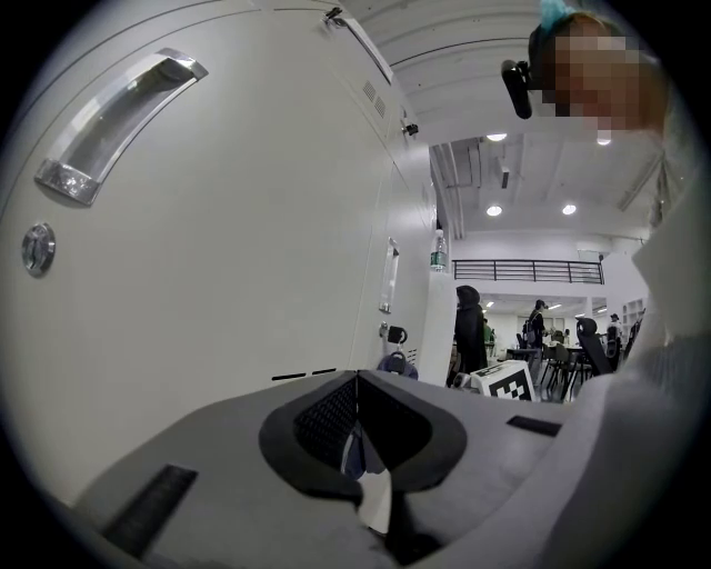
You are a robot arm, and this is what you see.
### What distance separates the point at x=467, y=187 from the camera? [inches] Just the number.
153.7

### depth of the point at x=312, y=372
[inches] Just the number.
5.0

### How far does the point at x=463, y=275 lie from the point of view of this shot? [inches] Just the number.
215.1

